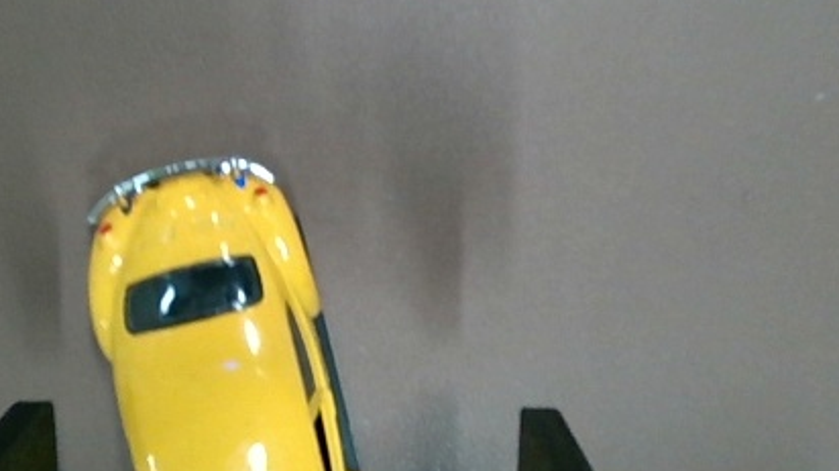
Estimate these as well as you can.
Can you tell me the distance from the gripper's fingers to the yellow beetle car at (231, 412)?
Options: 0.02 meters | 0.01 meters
0.02 meters
